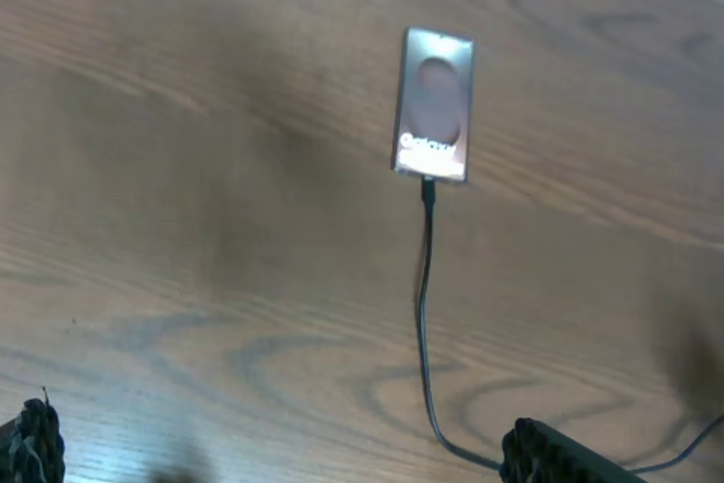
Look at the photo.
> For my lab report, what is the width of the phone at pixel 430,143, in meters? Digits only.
0.076
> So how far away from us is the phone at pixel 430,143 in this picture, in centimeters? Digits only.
48.9
